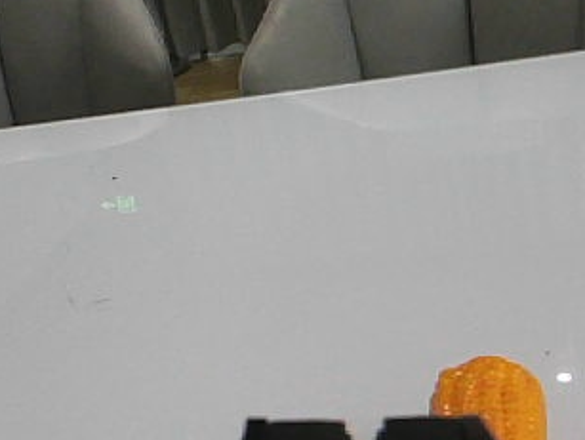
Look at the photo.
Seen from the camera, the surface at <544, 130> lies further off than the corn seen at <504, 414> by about 36 centimetres.
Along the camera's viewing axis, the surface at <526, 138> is 69 centimetres out.
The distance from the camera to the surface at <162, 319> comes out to 54 centimetres.
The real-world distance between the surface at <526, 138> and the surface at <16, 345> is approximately 39 centimetres.
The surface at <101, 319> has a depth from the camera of 56 centimetres.
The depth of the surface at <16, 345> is 55 centimetres.
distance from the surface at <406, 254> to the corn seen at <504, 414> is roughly 23 centimetres
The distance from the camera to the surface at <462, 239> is 56 centimetres.
